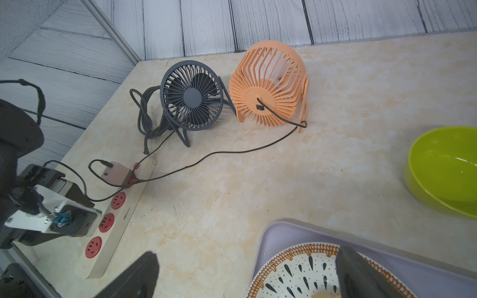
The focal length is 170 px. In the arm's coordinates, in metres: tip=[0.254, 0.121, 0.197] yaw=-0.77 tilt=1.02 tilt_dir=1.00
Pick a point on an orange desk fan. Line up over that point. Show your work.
Orange desk fan: at (268, 85)
Where the gripper would land: (275, 260)
Offset right in the picture: about 0.021 m (measured in the arm's xy plane; from this camera angle, the point appears left of the landing spot)
Offset up in the picture: about 0.250 m
Picture right, in the arm's axes = (cos(yaw), sin(yaw)) = (cos(-0.77), sin(-0.77)) = (0.718, -0.696)
Picture up, in the arm's axes = (-sin(yaw), cos(yaw)) = (0.696, 0.718)
Move = offset right * picture right + offset up * picture up = 0.021 * (0.718, -0.696) + 0.250 * (0.696, 0.718) = (0.189, 0.165) m
New position = tip + move = (0.254, 0.121) + (0.189, 0.165) = (0.443, 0.286) m
Distance to move = sqrt(0.189^2 + 0.165^2) = 0.251 m
Lined up to begin with (within 0.02 m)? 0.251 >= 0.02, so no
